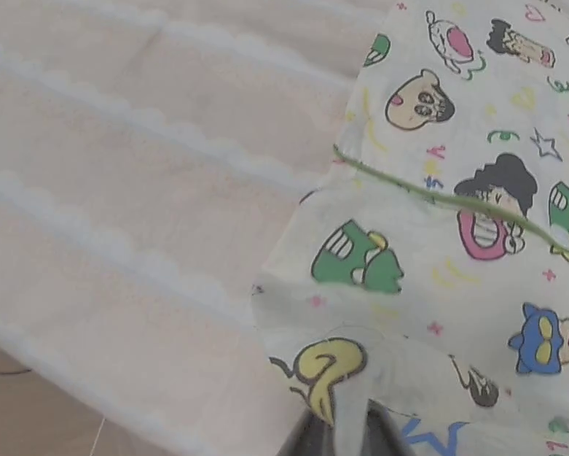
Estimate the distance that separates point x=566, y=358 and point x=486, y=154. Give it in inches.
5

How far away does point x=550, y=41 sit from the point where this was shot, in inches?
10

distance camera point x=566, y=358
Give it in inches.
7

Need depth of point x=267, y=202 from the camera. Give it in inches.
8

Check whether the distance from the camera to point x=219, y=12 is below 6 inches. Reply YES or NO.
NO.

